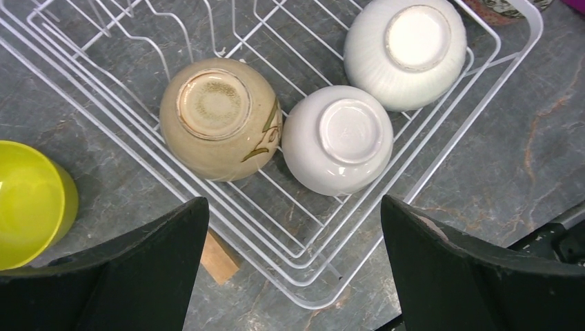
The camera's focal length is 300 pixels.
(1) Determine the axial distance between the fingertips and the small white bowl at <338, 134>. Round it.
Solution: Ignoring sideways offset, the small white bowl at <338, 134> is ahead of the fingertips along the gripper's pointing direction by 10 cm.
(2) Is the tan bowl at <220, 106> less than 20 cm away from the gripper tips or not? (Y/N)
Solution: Y
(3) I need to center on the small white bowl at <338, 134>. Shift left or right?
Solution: With respect to the fingers, the small white bowl at <338, 134> is located on the right.
